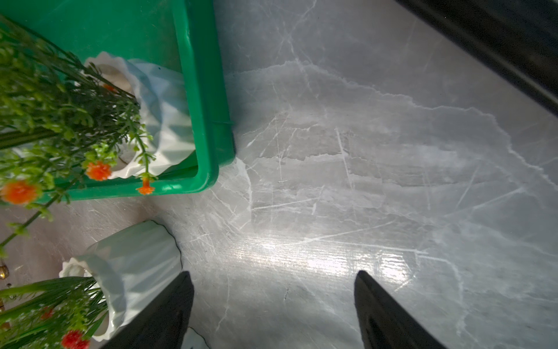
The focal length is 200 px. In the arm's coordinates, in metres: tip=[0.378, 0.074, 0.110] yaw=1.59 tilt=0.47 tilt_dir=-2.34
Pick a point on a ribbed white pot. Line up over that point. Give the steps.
Ribbed white pot: pixel (132, 262)
Going straight down, the gripper lands at: (309, 213)
Error right in the image ≈ -0.173 m
Error up in the image ≈ -0.055 m
Image right, in the arm's axes = (cos(yaw), sin(yaw)) = (cos(1.59), sin(1.59)) = (-0.019, 1.000)
Image up, in the arm's axes = (-sin(yaw), cos(yaw)) = (-1.000, -0.019)
Move = error right × image right + error up × image up = -0.173 × (-0.019, 1.000) + (-0.055) × (-1.000, -0.019) = (0.058, -0.172) m
Goal = tip + move = (0.378, 0.074) + (0.058, -0.172) = (0.436, -0.098) m
Distance to move = √(0.058² + (-0.172)²) = 0.182 m
Lined up before the move (within 0.02 m)? 0.182 ≥ 0.02, so no
